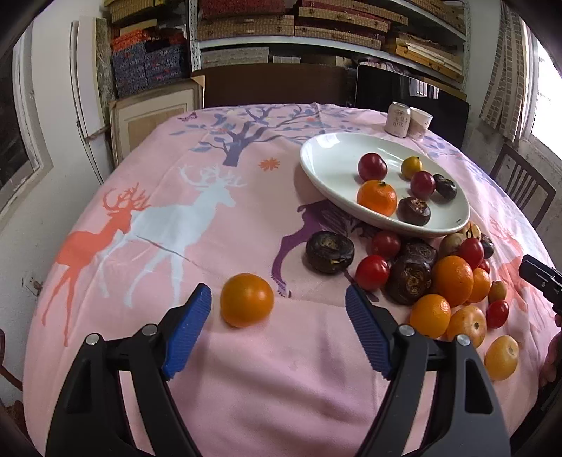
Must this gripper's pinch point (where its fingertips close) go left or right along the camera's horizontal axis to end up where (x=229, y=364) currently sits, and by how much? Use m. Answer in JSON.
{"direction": "left", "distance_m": 0.032}

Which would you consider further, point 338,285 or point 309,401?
point 338,285

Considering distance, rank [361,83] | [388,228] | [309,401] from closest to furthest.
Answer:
[309,401] → [388,228] → [361,83]

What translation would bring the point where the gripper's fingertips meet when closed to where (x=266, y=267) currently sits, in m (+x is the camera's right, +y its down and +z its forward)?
(-0.010, -0.004, 0.055)

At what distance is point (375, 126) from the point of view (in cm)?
51.2

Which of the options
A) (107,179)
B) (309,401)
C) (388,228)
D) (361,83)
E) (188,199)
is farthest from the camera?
(361,83)

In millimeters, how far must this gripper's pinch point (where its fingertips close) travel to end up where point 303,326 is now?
44

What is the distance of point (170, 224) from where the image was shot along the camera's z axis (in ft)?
0.707

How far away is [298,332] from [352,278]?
0.226 feet

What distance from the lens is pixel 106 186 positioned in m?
0.270

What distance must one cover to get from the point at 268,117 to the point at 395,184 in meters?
0.378

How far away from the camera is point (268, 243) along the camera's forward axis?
206mm

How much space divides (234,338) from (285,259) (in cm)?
8.5

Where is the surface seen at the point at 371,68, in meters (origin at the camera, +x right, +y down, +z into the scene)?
(0.521, -0.912, 0.864)

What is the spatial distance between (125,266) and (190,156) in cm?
23.0

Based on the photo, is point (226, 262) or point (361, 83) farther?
point (361, 83)

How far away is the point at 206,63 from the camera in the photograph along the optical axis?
0.917m

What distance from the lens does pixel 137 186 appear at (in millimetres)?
267

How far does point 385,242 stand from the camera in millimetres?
183

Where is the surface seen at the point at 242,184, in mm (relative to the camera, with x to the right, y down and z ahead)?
(-46, -63, 278)

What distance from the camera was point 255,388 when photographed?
0.367ft

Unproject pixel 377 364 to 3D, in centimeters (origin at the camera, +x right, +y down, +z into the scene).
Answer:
(3.9, 5.3, 6.7)

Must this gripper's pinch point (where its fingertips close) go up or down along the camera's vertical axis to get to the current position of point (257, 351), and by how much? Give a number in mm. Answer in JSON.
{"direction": "down", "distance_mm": 47}

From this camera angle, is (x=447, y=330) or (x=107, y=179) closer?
(x=447, y=330)

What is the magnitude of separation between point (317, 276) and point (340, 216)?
0.087 metres

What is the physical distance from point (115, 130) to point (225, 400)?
149.6 cm

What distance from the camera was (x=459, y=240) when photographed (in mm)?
163
